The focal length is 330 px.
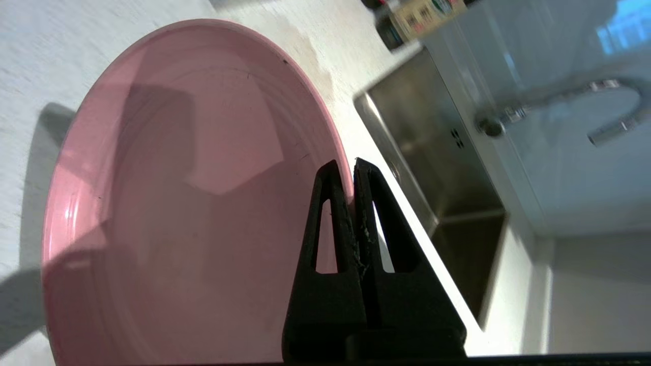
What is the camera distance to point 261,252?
16.2cm

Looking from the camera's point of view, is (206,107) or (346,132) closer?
(206,107)

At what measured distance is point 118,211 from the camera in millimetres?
206

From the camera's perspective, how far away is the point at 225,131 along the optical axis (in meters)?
0.17

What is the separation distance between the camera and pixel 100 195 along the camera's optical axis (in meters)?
0.20

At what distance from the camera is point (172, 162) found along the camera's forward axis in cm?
19.0

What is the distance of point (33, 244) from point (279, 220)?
0.666 ft

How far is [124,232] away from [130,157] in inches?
1.82

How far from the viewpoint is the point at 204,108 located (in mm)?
175

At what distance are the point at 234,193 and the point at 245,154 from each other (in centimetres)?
2.1

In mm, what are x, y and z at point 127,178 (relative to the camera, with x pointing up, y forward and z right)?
(6, 204, -122)

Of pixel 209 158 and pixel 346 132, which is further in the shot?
pixel 346 132

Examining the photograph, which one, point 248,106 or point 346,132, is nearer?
point 248,106

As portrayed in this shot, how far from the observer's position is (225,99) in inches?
6.62

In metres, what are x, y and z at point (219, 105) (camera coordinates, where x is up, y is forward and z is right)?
(0.042, 0.171, -0.054)

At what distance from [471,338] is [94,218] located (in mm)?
580

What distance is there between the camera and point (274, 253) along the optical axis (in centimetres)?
15.9
